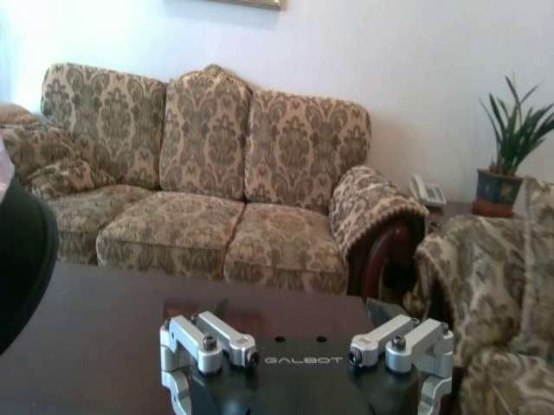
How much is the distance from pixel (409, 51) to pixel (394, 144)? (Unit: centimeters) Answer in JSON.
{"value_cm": 47.4}
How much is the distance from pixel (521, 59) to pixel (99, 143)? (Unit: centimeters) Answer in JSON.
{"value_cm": 278.0}
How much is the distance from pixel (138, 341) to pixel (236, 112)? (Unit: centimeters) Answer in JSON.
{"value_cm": 130.9}
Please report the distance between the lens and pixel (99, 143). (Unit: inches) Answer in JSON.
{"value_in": 67.5}
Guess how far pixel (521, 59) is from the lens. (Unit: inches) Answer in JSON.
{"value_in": 74.8}
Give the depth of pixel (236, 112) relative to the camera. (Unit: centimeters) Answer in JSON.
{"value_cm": 173.8}
